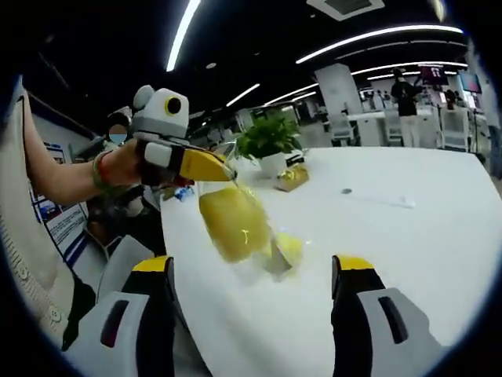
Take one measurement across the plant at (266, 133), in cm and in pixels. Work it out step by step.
Actual size ≈ 18.9 cm
Endpoints: (264, 118), (270, 155)
Size in pixels = √((270 - 264)² + (155 - 118)²) = 37 px
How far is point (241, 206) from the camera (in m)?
0.136
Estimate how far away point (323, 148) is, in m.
1.144
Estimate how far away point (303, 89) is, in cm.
466.0
